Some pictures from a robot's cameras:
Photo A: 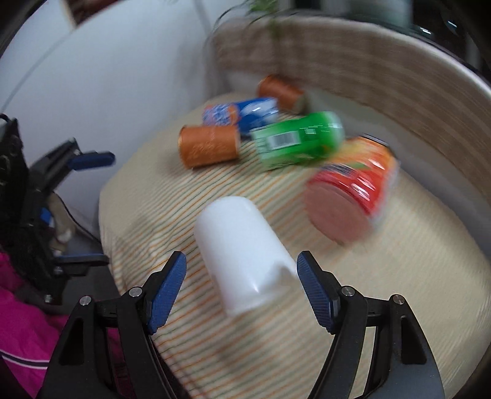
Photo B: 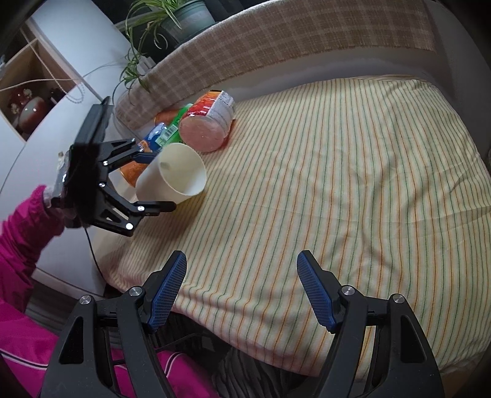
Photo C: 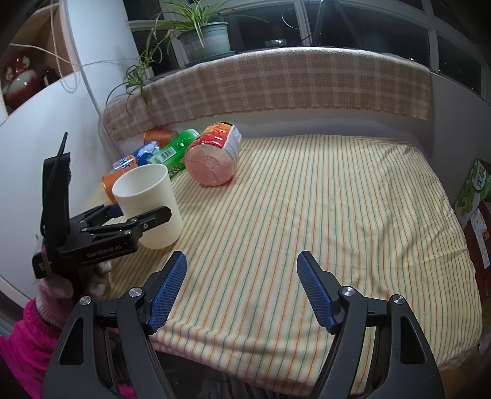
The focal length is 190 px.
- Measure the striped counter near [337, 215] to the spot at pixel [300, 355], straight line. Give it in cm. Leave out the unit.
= 17.2
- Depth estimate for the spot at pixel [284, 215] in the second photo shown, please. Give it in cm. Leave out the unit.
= 18.5
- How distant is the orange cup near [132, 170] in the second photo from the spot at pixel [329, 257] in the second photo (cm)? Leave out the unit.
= 41.2
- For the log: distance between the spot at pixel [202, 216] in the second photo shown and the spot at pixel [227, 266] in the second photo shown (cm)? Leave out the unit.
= 8.3
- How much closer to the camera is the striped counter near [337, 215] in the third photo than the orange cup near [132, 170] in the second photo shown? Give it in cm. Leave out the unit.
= 15.2
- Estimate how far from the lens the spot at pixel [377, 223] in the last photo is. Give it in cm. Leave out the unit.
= 19.2
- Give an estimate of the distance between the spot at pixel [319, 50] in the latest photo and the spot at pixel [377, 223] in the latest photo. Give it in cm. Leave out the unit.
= 32.2
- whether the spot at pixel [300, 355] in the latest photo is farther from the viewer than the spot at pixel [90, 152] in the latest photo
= no
